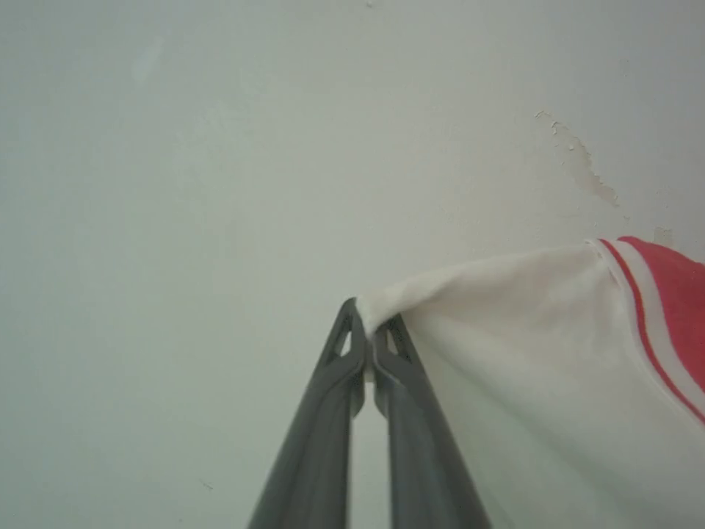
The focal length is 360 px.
- camera range to the flaking wall at (206,147) (centimeters): 27.2
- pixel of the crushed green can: not found
